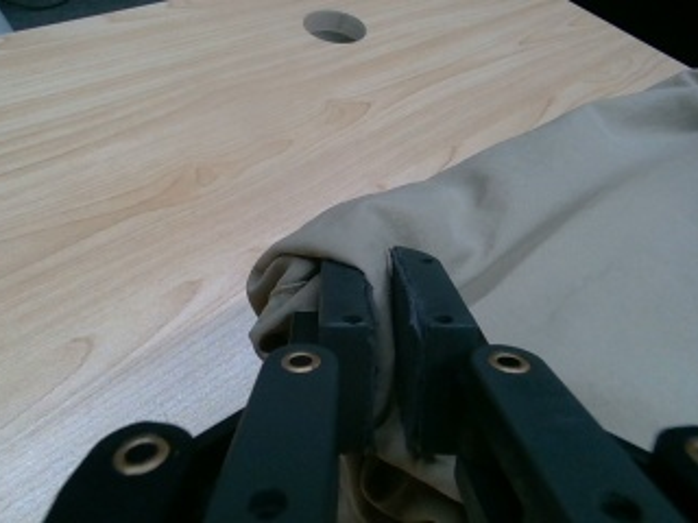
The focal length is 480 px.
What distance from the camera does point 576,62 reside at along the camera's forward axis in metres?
0.399

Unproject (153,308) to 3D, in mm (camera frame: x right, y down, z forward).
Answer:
(-85, 21, 203)

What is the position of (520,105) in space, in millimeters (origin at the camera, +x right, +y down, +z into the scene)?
(123, -112, 346)

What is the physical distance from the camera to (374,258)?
4.28 inches

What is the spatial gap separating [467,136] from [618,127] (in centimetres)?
12.6

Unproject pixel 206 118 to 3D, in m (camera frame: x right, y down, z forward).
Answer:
(-0.086, -0.086, 0.282)

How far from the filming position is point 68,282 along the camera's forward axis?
0.203 meters

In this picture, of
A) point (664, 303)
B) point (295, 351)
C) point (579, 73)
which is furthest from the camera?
point (579, 73)

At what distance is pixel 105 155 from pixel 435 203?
0.650 ft

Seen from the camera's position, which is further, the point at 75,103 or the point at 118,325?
the point at 75,103

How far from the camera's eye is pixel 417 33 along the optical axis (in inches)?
15.18

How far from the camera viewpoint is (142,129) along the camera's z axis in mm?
268

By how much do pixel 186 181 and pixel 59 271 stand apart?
77 millimetres

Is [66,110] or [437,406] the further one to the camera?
[66,110]

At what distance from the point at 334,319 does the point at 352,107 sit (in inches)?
10.09

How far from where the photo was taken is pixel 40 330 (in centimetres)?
18.8

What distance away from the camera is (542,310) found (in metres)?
0.135

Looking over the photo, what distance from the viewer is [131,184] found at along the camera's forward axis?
9.55 inches

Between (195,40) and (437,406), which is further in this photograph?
(195,40)

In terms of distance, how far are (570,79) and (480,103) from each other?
0.096m

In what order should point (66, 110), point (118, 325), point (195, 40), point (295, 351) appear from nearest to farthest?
point (295, 351)
point (118, 325)
point (66, 110)
point (195, 40)

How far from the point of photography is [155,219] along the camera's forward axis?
232 millimetres

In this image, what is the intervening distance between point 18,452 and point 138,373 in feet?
0.152
